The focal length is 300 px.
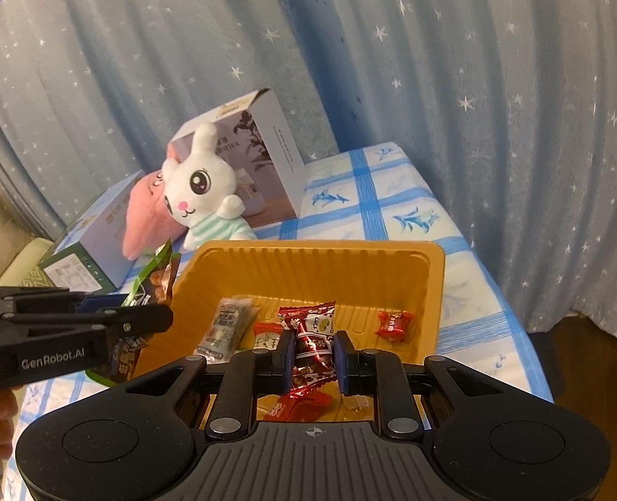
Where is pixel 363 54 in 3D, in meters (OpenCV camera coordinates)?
(0.098, -0.359, 0.465)

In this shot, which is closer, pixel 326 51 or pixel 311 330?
pixel 311 330

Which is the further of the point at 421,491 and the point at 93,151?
the point at 93,151

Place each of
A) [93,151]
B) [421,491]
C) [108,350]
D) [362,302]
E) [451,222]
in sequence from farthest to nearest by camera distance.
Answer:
[93,151] > [451,222] > [362,302] > [108,350] > [421,491]

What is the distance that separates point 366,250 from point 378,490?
224 mm

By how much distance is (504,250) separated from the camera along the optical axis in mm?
600

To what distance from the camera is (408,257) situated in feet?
0.79

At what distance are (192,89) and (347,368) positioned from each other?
70.9cm

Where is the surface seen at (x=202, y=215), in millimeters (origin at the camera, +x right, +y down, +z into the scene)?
(-133, -44, 365)

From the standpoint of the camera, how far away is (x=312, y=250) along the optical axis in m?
0.28

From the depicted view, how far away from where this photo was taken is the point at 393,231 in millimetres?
361

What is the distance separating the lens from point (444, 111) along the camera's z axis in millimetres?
468

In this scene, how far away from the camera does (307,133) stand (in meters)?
0.57

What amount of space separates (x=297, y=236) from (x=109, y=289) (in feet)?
1.26

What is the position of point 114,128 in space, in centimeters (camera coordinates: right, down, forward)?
(-53.1, -34.3, 66.3)

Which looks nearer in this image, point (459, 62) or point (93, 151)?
point (459, 62)

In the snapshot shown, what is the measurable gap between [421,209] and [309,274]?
0.598ft

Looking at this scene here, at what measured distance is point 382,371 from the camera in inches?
3.17

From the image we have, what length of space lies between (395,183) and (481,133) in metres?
0.23

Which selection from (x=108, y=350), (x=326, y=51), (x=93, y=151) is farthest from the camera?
(x=93, y=151)

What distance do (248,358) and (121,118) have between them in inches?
33.98

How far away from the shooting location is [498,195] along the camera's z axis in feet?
1.76

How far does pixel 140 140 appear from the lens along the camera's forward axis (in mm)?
719
